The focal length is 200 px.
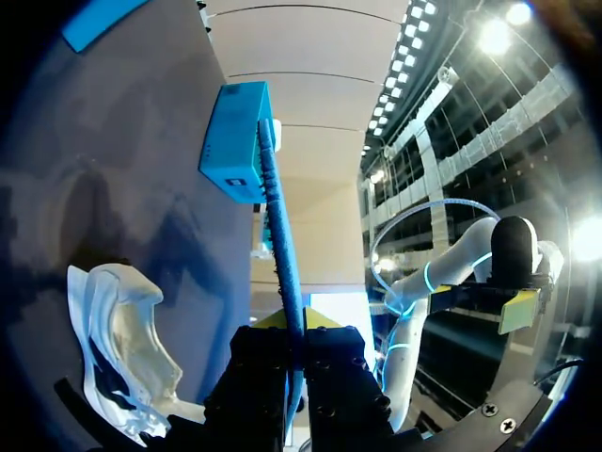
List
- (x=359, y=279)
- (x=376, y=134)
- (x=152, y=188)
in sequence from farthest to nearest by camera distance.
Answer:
1. (x=376, y=134)
2. (x=359, y=279)
3. (x=152, y=188)

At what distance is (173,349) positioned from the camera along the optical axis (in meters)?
0.30

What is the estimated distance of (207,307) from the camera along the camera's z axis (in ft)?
1.63

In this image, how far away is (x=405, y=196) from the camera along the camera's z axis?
5.83 m

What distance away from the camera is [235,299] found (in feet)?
2.57

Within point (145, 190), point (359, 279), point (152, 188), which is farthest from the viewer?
point (359, 279)

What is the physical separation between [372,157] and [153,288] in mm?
8521

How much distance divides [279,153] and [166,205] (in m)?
2.56

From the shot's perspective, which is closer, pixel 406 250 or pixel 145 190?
pixel 145 190

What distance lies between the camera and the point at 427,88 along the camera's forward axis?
426.9 centimetres

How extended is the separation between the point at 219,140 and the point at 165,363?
475 millimetres

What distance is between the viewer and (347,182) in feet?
9.44

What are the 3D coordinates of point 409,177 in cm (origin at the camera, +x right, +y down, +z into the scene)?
(377.1, -181.5, 589.3)

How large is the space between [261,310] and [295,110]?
240.8 cm

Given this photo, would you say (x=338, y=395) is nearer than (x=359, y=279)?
Yes

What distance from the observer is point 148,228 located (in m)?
0.26

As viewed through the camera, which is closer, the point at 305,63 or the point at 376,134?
the point at 305,63

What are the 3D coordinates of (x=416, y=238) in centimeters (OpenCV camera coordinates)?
(352.7, 24.3, 527.3)

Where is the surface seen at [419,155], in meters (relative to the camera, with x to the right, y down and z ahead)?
(4.095, -2.557, 5.576)

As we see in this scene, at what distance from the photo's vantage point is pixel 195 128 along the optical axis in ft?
1.23

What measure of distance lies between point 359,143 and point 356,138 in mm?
94

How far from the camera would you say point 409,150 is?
5.84 metres

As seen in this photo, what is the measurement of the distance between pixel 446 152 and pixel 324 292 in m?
5.47
